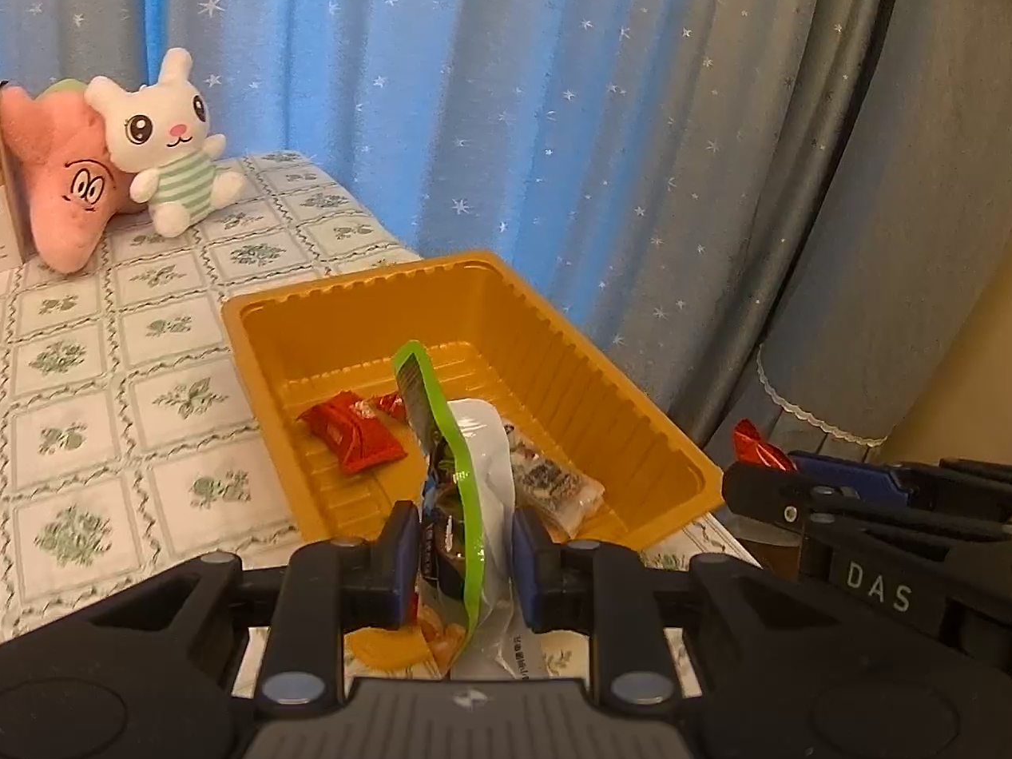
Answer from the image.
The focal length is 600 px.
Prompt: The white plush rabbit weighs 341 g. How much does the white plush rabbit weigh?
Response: The white plush rabbit weighs 341 g.

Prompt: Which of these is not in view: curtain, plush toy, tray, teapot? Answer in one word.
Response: Teapot

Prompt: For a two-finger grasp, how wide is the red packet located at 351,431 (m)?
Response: around 0.054m

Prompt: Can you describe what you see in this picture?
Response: A black gripper is holding a snack pouch in front of an orange tray with small packets in it, with two plush toys and star-patterned curtains behind.

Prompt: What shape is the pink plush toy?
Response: The pink plush toy is shaped like a star.

